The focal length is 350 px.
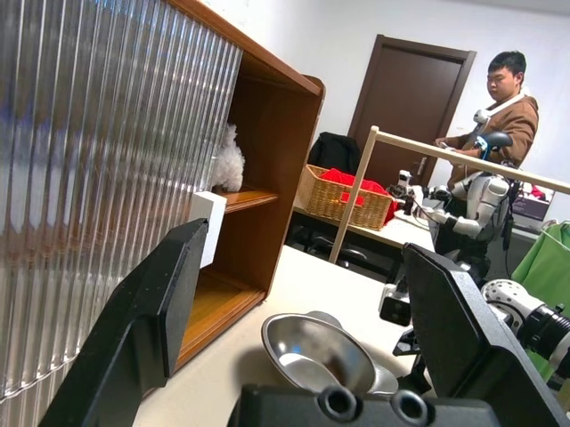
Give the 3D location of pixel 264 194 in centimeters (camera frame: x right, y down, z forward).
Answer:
(-2.5, -2.7, 46.5)

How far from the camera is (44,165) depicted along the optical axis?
6.64 inches

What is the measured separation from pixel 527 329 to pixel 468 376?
0.467 metres

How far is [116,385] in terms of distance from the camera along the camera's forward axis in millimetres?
64

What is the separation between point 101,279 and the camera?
22.3 centimetres

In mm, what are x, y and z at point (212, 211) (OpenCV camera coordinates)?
(-57, -3, 278)

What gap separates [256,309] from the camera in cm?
52.6

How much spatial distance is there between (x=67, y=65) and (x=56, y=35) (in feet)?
0.042

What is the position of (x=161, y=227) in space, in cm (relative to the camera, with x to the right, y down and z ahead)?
(-9.0, 0.9, 25.8)

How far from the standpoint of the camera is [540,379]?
6.5 centimetres

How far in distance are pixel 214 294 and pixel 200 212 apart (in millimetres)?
253

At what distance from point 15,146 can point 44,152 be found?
0.013 metres

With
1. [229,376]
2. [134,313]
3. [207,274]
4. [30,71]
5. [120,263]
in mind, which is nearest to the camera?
[134,313]

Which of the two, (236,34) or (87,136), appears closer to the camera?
(87,136)

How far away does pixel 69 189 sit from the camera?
18.4cm

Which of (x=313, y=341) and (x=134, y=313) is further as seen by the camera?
(x=313, y=341)

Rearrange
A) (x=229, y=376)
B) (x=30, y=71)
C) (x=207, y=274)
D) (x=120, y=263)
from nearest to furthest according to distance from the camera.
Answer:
(x=30, y=71)
(x=120, y=263)
(x=229, y=376)
(x=207, y=274)

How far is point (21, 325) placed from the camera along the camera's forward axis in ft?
0.607

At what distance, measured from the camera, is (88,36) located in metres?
0.162

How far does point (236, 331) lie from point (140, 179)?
29.8 cm

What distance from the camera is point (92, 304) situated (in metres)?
0.223

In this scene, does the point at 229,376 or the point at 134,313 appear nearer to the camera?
the point at 134,313

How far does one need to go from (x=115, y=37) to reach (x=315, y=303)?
0.506 metres
